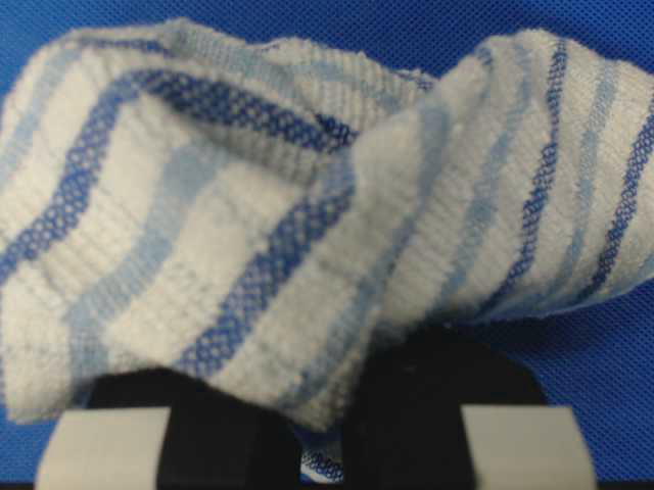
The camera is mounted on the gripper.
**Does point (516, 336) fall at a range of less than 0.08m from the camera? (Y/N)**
N.

